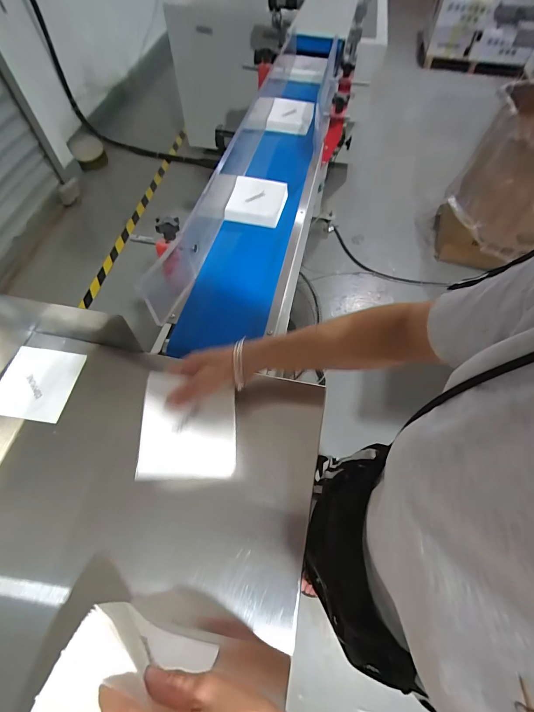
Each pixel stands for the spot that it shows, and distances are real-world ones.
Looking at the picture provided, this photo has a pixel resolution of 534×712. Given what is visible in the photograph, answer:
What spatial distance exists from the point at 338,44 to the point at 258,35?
2.537 ft

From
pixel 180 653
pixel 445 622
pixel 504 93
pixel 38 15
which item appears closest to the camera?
pixel 445 622

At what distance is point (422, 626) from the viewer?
0.206 metres

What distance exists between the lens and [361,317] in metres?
0.425

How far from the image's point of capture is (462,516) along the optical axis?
7.83 inches

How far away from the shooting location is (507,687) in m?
0.161

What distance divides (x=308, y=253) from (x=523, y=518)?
1.796m

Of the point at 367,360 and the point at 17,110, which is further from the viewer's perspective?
the point at 17,110

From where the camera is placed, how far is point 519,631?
0.165 metres

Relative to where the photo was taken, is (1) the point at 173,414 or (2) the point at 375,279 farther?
(2) the point at 375,279

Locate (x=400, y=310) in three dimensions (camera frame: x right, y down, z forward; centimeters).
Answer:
(17.1, -5.9, 41.7)

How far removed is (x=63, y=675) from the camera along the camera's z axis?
0.836 ft

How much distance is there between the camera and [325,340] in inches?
16.80

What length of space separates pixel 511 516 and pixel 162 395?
0.357 m

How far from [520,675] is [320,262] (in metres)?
1.786

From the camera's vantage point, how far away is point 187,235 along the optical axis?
57.0 cm

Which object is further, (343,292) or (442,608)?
(343,292)

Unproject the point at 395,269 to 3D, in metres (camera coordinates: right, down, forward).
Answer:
(0.727, -0.488, 1.836)

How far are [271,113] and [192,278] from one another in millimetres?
623

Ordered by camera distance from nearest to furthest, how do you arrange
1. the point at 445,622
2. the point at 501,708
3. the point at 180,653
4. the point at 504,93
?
the point at 501,708
the point at 445,622
the point at 180,653
the point at 504,93

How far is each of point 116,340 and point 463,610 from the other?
0.510 metres

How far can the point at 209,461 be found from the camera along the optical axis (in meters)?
0.423

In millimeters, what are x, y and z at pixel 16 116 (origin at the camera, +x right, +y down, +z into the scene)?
(-1278, -1222, 1661)
